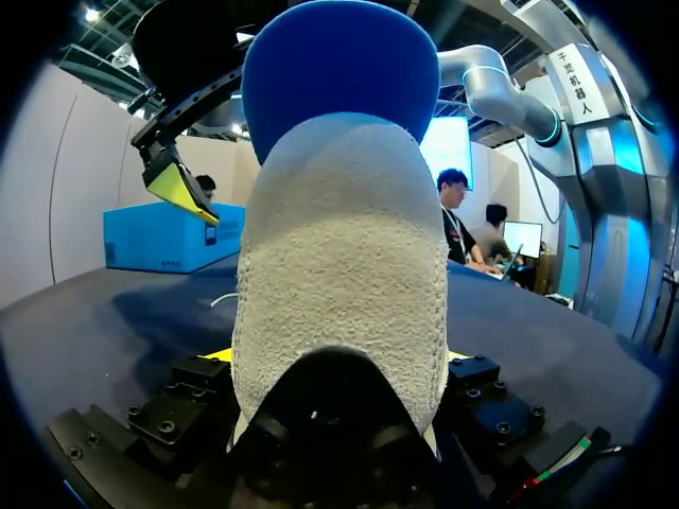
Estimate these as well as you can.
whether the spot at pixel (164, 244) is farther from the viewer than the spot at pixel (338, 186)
yes
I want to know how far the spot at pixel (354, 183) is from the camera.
approx. 0.06 metres
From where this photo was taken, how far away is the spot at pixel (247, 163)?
approx. 2.42 metres
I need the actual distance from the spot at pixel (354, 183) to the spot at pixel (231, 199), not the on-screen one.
approx. 2.87 metres
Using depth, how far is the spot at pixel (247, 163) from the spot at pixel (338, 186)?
approx. 2.84 metres
